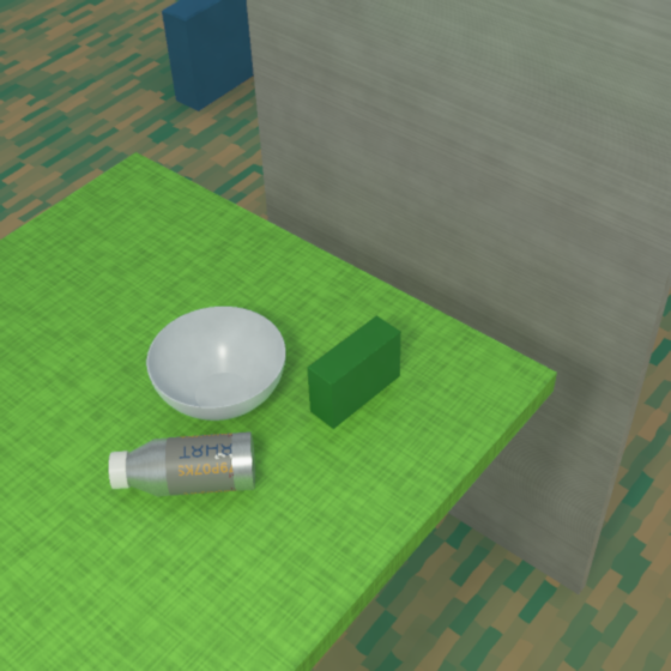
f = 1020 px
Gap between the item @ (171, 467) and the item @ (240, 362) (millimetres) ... 16 mm
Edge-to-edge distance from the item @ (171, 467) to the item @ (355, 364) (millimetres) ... 66 mm
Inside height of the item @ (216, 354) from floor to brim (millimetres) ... 50 mm
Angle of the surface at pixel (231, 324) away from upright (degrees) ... 23°
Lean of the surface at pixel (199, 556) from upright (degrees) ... 90°
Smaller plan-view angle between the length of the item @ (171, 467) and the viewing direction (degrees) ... 88°
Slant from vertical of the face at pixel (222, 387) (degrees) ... 90°
